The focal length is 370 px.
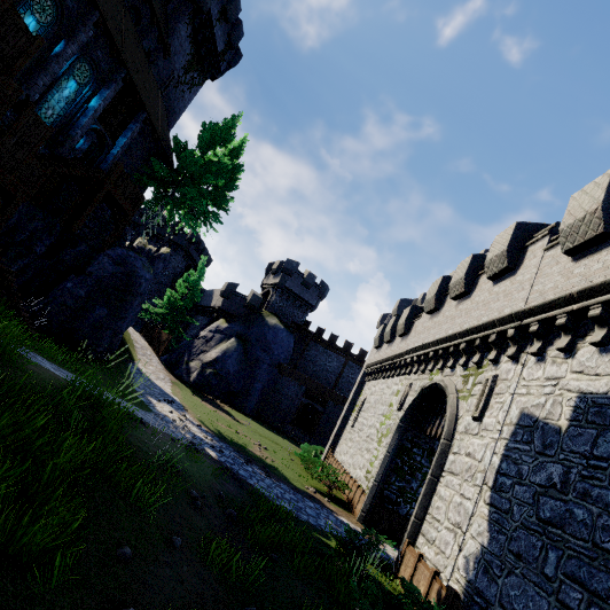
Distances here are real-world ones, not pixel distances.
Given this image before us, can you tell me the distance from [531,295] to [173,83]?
2898cm

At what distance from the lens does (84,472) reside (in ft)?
15.3

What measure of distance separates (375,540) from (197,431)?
900 cm

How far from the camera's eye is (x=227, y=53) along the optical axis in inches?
1236

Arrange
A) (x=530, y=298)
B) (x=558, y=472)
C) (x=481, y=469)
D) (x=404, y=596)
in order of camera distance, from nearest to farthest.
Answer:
(x=404, y=596), (x=558, y=472), (x=481, y=469), (x=530, y=298)

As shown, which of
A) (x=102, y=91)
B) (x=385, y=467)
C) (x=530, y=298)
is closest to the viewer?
(x=530, y=298)

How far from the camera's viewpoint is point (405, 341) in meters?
22.2

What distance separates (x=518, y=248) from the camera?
13.0 metres

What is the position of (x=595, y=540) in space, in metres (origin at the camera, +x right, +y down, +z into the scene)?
(4.72, 3.85, 6.38)

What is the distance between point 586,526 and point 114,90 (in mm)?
23950

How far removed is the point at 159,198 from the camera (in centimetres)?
2254

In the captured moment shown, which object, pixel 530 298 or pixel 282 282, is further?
pixel 282 282

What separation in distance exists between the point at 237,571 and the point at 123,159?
22.9 m

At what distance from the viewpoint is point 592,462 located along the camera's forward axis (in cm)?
713

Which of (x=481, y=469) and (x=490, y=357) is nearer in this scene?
(x=481, y=469)

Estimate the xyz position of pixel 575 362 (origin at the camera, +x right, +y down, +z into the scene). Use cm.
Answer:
(614, 132, 880)

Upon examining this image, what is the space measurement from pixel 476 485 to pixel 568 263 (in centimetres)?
631

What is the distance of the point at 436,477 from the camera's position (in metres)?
11.9

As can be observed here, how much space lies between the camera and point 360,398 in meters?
28.8

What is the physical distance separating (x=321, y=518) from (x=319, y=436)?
2366 centimetres

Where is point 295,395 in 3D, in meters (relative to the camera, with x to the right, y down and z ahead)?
(-1.11, 9.08, 37.17)

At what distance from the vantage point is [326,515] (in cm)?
1421

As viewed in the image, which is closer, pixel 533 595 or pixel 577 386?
pixel 533 595
